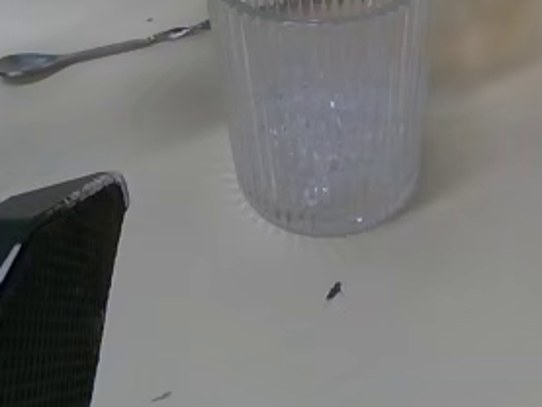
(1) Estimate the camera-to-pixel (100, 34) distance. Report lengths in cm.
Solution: 34.3
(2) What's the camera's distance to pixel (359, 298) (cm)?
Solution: 25.4
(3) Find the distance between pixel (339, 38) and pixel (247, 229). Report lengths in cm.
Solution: 9.4
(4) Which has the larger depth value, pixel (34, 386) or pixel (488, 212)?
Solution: pixel (488, 212)
